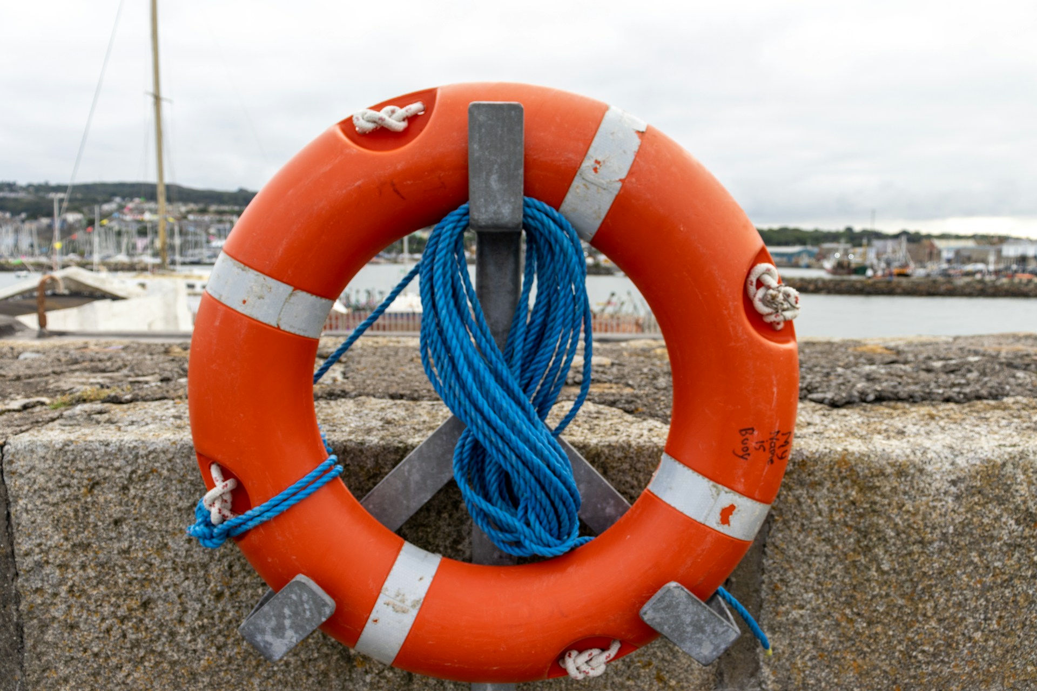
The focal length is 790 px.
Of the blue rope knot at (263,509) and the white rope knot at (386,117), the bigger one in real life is the blue rope knot.
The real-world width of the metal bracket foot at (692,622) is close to 0.078 metres.
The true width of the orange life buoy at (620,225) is 0.748 metres.
